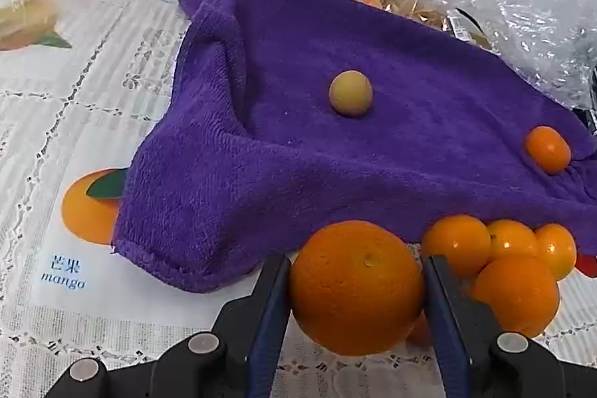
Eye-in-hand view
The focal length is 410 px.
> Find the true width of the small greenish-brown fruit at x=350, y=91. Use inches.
roughly 1.0 inches
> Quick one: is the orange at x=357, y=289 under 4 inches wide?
yes
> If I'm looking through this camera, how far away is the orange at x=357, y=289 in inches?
roughly 4.0 inches
